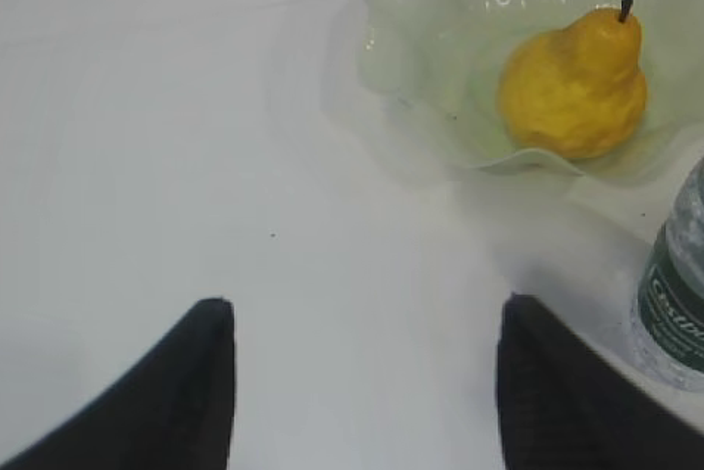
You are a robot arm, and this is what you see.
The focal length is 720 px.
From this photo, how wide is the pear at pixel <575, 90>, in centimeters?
7.0

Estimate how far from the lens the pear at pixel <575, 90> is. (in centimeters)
35.2

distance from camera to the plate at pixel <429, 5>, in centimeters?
45.0

